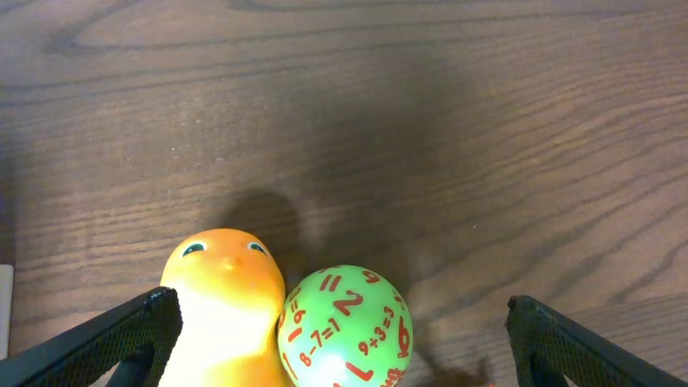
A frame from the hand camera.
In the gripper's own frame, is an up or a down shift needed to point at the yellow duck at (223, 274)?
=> In the gripper's frame, pointing straight at the yellow duck at (223, 274) requires the gripper to move down.
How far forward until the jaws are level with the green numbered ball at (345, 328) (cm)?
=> The green numbered ball at (345, 328) is 3.7 centimeters ahead.
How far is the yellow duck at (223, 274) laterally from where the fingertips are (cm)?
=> Around 5.2 centimeters left.
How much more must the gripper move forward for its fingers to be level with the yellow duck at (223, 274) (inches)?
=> About 2.0 inches, forward only.
